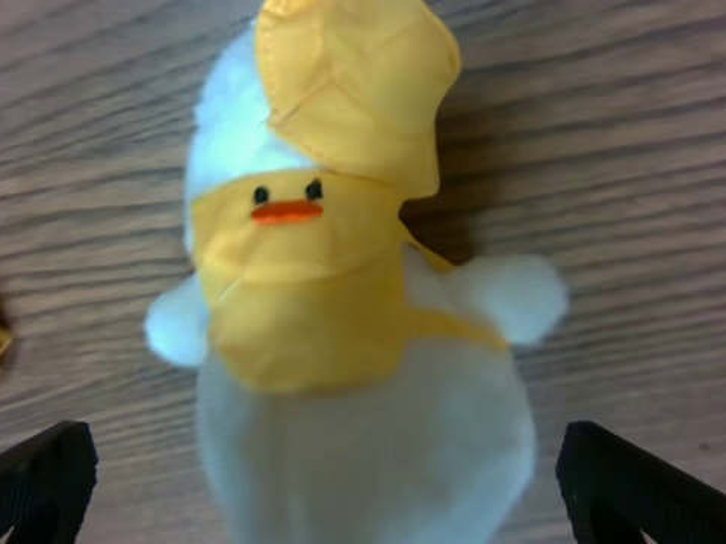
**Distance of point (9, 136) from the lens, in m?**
It's about 0.132 m away.

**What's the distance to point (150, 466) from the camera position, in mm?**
Close to 176 mm.

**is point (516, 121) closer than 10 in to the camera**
yes

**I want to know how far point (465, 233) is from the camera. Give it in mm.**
Roughly 142 mm.

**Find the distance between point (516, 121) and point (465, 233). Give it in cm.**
About 3.2 cm, straight-line.

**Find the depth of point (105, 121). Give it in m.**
That's 0.130 m.

